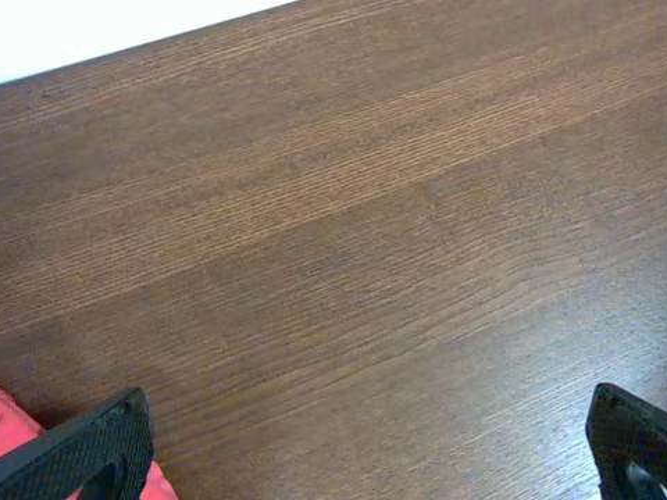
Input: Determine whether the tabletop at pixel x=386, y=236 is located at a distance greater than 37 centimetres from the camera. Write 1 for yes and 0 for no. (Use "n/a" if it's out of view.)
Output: 0
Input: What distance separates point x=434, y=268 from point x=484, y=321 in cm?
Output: 4.7 centimetres.
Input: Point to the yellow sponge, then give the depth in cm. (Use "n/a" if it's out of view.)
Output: n/a
